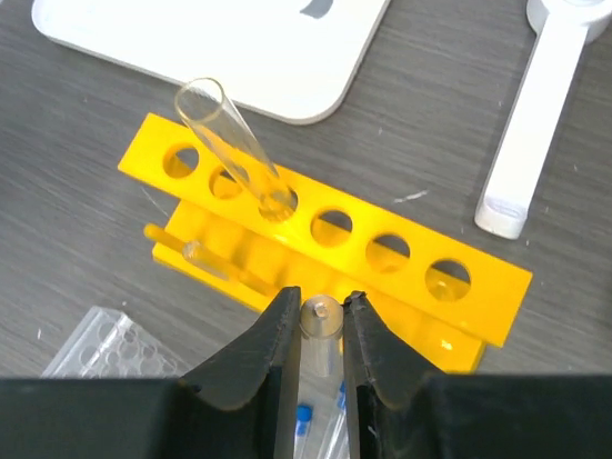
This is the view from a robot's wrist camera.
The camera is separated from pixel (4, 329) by 14.5 in.
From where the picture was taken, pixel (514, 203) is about 11.8 in away.
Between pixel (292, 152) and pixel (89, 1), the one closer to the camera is pixel (292, 152).
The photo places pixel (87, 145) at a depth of 15.8 in.
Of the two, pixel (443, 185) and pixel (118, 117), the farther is pixel (118, 117).
